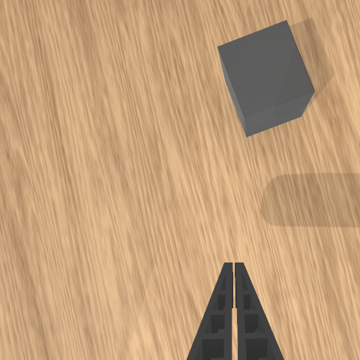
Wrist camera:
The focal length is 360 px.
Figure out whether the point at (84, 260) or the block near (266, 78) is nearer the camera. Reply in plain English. Looking at the block near (266, 78) and the point at (84, 260), the camera sits closer to the block near (266, 78).
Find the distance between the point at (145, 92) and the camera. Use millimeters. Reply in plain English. In this image, the depth of the point at (145, 92) is roughly 285 millimeters.
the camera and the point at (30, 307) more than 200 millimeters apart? Yes
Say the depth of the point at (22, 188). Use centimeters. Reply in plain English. The point at (22, 188) is at a depth of 29.9 centimeters.
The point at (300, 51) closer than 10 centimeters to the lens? No
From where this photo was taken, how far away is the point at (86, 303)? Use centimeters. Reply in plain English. The point at (86, 303) lies at roughly 28.2 centimeters from the camera.
